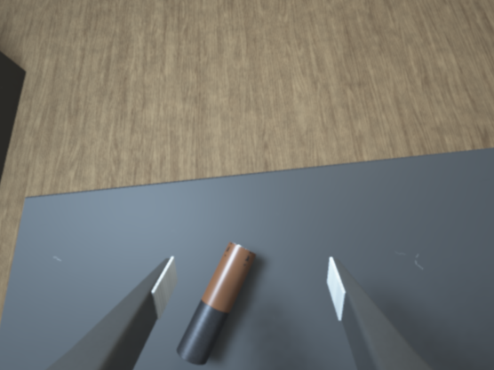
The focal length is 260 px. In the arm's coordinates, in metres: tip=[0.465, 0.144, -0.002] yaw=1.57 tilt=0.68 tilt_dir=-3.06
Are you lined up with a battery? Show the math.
Battery: at (215, 304)
Where the gripper would land if it went straight down: (262, 271)
Gap right in the image ≈ -0.024 m
Gap up in the image ≈ -0.018 m
Image right, in the arm's axes = (cos(yaw), sin(yaw)) = (cos(1.57), sin(1.57)) = (0.001, 1.000)
Image up, in the arm's axes = (-sin(yaw), cos(yaw)) = (-1.000, 0.001)
Move = gap right × image right + gap up × image up = -0.024 × (0.001, 1.000) + (-0.018) × (-1.000, 0.001) = (0.018, -0.024) m
Target = tip + move = (0.465, 0.144) + (0.018, -0.024) = (0.483, 0.120) m
Distance to move = √(0.018² + (-0.024)²) = 0.030 m
Lined up (within 0.02 m)? 0.030 ≥ 0.02, so no
